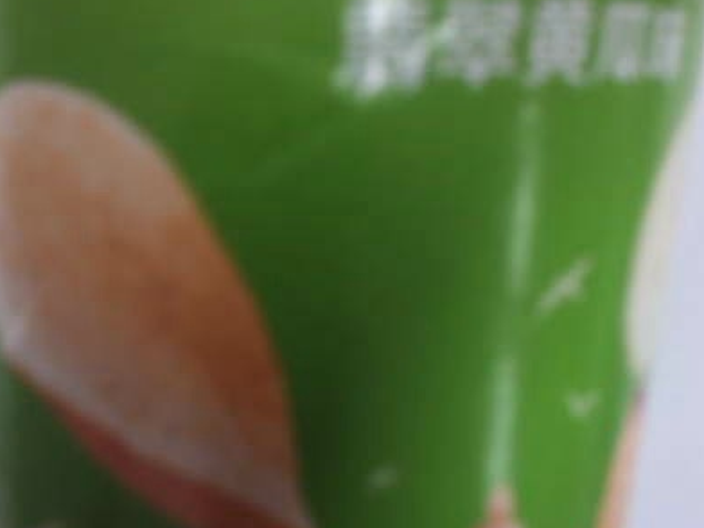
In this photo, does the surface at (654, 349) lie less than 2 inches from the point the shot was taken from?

no

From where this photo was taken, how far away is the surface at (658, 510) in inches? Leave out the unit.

5.2

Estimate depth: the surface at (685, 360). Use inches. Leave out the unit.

5.1

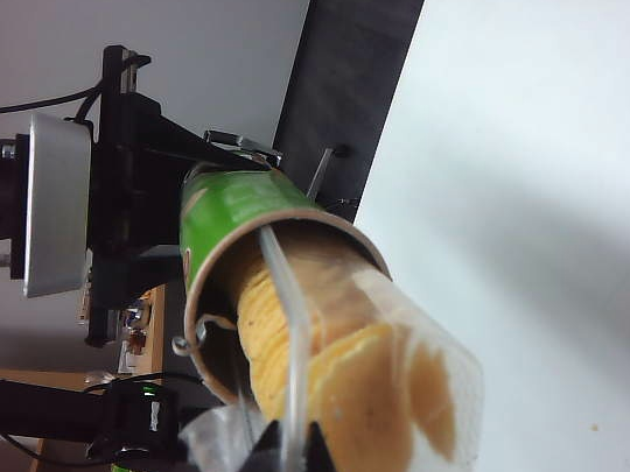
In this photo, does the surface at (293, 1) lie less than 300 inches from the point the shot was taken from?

yes

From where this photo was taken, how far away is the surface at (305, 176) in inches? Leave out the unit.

112.2

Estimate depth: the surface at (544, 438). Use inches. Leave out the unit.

11.8

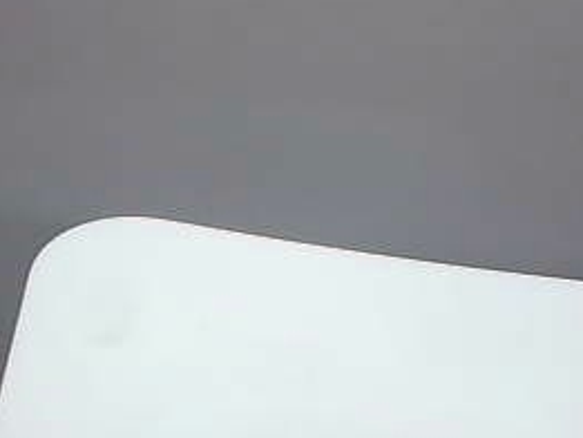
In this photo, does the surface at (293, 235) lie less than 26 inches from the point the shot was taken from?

no

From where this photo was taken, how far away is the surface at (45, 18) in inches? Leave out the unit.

30.2

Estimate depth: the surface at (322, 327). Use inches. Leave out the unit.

17.1

